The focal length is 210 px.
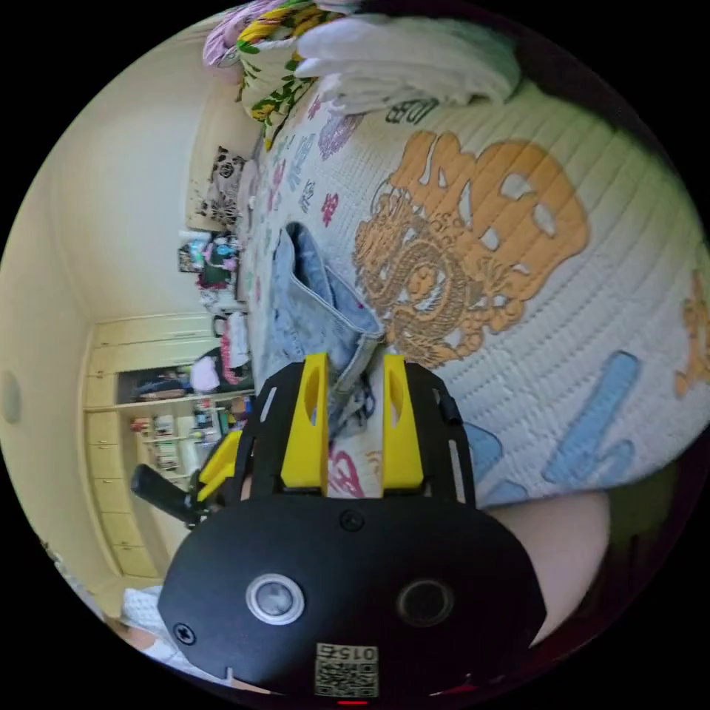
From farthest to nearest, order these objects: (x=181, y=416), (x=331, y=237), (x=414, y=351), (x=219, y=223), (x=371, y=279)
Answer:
(x=181, y=416), (x=219, y=223), (x=331, y=237), (x=371, y=279), (x=414, y=351)

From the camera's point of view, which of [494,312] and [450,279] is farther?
[450,279]

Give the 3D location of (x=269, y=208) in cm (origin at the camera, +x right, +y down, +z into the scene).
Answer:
(-27.9, -50.0, 55.2)

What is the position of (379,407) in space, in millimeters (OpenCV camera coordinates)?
(24, 45, 192)

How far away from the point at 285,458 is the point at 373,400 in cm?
13.9

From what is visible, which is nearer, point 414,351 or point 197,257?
point 414,351

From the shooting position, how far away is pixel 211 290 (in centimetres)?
195.6

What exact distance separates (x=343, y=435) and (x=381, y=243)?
0.734 ft

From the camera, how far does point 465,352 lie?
0.381 ft

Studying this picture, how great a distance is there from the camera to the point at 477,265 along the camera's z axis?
0.336 feet

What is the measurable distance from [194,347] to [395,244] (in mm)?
3130

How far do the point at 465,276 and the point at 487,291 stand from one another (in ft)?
0.056

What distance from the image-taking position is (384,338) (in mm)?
179

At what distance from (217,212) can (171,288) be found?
4.995 feet

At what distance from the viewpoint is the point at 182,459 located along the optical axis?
6.730 feet

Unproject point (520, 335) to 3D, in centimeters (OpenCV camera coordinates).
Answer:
(8.7, -1.3, 8.7)

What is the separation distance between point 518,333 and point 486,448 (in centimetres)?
6.9

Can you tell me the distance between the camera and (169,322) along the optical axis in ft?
7.554

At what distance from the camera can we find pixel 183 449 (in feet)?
6.966

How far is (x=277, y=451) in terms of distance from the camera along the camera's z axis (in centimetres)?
6.7

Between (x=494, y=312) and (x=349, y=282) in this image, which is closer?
(x=494, y=312)

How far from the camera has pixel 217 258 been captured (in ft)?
5.362

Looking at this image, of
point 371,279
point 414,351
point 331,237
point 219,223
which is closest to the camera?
point 414,351
